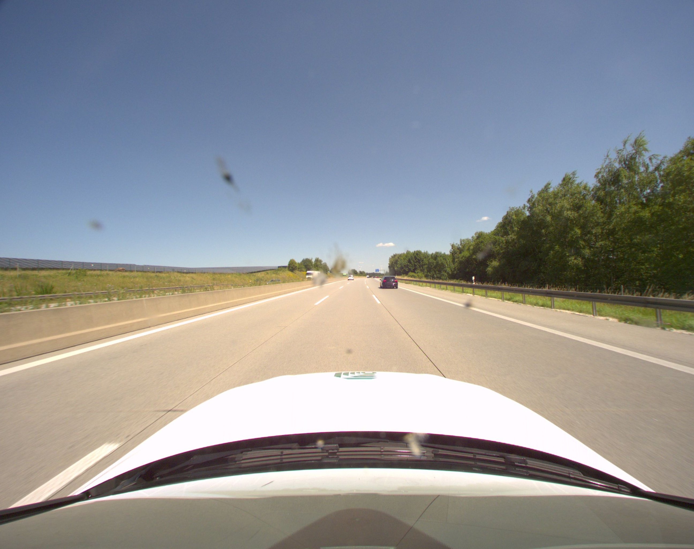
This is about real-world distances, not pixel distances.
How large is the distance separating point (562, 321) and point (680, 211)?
18241mm

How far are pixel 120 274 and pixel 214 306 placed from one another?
37.1m

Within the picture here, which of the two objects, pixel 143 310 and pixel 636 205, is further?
pixel 636 205

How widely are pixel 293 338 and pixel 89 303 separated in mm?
5482

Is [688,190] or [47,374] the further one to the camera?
[688,190]

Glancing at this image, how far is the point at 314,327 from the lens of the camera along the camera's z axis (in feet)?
25.3

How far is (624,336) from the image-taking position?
239 inches

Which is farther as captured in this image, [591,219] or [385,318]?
[591,219]

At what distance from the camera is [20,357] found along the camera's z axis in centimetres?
502

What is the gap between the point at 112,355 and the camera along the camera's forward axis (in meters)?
5.18

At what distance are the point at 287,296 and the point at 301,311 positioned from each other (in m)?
9.13

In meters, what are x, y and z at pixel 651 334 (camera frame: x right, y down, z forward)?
(7.23, 1.46, 6.27)

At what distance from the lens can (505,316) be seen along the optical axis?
30.0ft

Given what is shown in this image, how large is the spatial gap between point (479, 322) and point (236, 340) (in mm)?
7128

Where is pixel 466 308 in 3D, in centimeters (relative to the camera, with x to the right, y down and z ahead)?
(501, 155, 1140)

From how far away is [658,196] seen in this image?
20.0m

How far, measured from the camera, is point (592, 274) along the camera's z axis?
26.6 m

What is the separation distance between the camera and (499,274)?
37.6 metres

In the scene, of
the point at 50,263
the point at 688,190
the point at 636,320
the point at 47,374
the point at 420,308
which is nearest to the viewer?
the point at 47,374

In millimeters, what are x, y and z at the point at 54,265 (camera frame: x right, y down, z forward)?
(-54850, -1329, 47879)

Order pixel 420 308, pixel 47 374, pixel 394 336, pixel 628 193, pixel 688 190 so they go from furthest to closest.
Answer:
pixel 628 193 → pixel 688 190 → pixel 420 308 → pixel 394 336 → pixel 47 374

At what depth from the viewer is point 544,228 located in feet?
109

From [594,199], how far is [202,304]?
113ft
